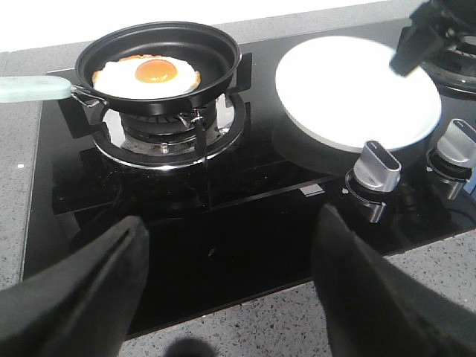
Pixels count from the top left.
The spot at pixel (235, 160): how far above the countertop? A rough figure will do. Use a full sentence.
Measured up from the countertop, the spot at pixel (235, 160) is at 0 cm.
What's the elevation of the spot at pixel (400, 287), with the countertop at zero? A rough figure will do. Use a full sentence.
Relative to the countertop, the height of the spot at pixel (400, 287) is 19 cm.
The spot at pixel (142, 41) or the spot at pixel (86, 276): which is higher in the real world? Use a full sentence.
Of the spot at pixel (142, 41) and the spot at pixel (86, 276), the spot at pixel (86, 276) is higher.
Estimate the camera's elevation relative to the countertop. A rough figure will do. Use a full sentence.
The camera is 26 cm above the countertop.
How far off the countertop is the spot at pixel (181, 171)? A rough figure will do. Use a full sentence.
Relative to the countertop, the height of the spot at pixel (181, 171) is 0 cm.
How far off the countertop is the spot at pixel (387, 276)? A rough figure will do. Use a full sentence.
Measured up from the countertop, the spot at pixel (387, 276) is at 19 cm.
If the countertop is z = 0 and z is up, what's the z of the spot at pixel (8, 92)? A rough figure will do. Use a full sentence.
Relative to the countertop, the height of the spot at pixel (8, 92) is 12 cm.
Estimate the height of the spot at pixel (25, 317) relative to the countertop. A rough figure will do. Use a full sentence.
Relative to the countertop, the height of the spot at pixel (25, 317) is 20 cm.
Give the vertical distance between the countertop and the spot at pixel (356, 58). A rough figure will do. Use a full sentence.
The spot at pixel (356, 58) is 5 cm above the countertop.
